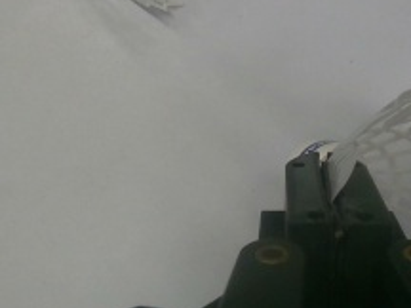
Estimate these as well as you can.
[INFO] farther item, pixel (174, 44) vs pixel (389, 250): pixel (174, 44)
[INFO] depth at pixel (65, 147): 19.6 centimetres
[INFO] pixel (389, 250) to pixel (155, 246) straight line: 11.3 centimetres
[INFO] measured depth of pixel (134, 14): 22.5 centimetres
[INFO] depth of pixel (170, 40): 21.3 centimetres
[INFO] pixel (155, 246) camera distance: 16.7 centimetres
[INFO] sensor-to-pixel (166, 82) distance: 20.1 centimetres
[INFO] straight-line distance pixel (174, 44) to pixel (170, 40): 0.3 centimetres
